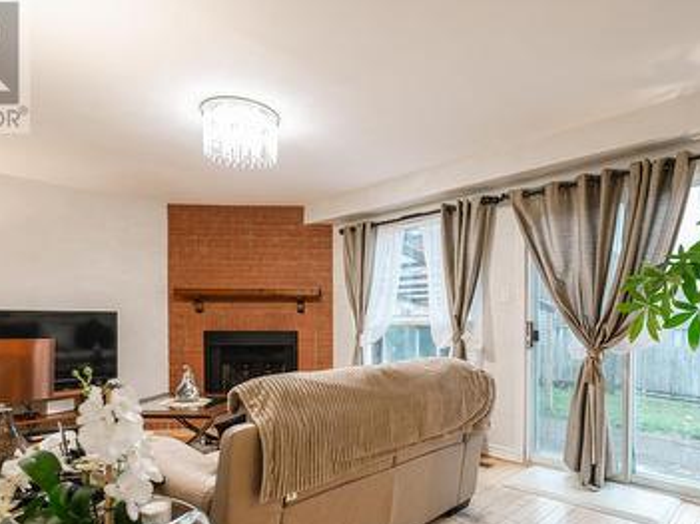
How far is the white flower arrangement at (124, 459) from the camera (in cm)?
89.5
